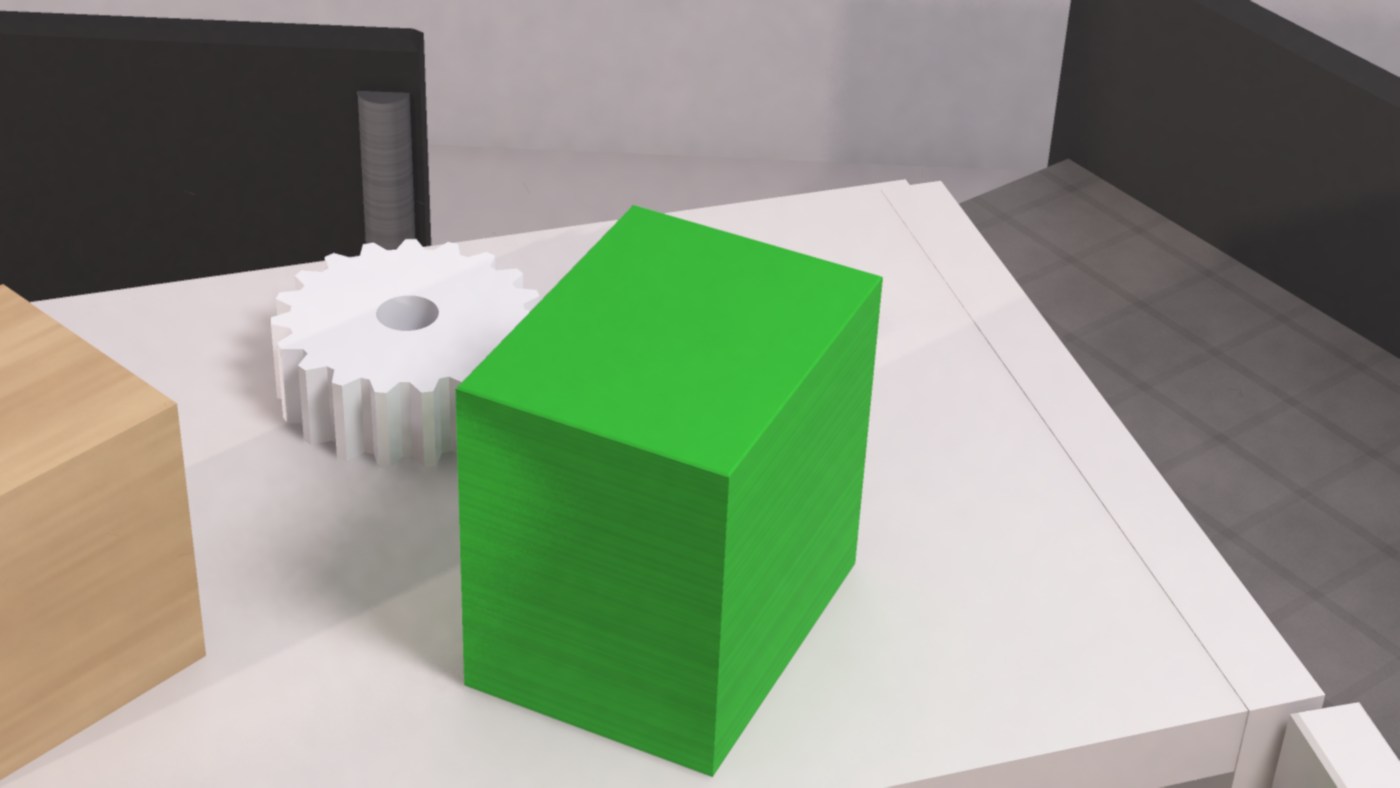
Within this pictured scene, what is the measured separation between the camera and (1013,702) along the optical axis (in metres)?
0.443

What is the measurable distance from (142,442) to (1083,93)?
743mm

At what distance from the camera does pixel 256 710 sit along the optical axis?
0.435m

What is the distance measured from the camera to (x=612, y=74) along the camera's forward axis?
2793 millimetres

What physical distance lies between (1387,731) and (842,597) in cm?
41.2

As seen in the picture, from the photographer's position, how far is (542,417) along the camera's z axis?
0.396 metres

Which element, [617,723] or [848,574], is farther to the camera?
[848,574]

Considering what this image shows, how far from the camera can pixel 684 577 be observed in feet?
1.317

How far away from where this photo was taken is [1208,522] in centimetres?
90.2

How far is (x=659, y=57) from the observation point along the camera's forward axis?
9.114ft

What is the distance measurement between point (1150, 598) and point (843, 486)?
0.067m

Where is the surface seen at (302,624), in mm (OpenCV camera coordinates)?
(-74, 43, 453)

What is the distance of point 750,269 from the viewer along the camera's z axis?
43.2cm

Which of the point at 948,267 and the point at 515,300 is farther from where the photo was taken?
the point at 948,267

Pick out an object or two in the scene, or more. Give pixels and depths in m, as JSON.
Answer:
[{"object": "gear", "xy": [390, 346], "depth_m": 0.493}]

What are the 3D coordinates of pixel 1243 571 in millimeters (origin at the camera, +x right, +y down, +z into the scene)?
(197, 64, 880)

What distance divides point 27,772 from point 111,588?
0.035m
